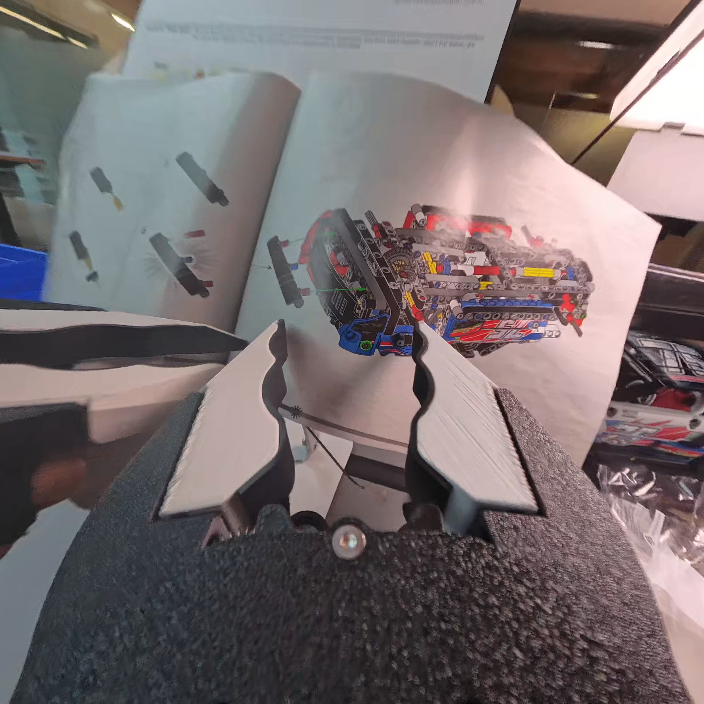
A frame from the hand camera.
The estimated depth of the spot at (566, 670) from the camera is 3.9 centimeters.
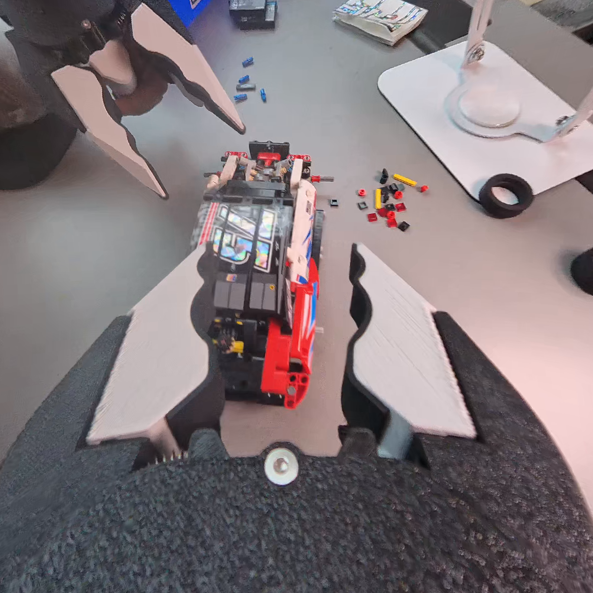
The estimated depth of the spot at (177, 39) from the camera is 19.1 centimeters.
